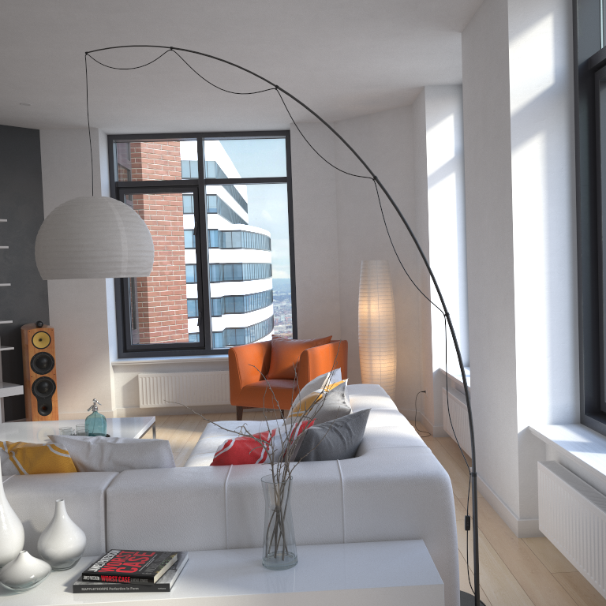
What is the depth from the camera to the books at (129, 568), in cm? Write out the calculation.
Edge pixels: (81, 578), (176, 552)
Real span across the line of sight ~ 31.4 cm
Span in pixels = sqrt((176 - 81)**2 + (578 - 552)**2) = 98 px
Focal length ~ 700 px
Distance = focal length * real span / span in pixels = 700 * 31.4 / 98 = 224.3 cm
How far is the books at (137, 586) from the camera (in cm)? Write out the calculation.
Edge pixels: (72, 590), (188, 559)
Real span across the line of sight ~ 38.7 cm
Span in pixels = sqrt((188 - 72)**2 + (590 - 559)**2) = 120 px
Distance = focal length * real span / span in pixels = 700 * 38.7 / 120 = 225.8 cm
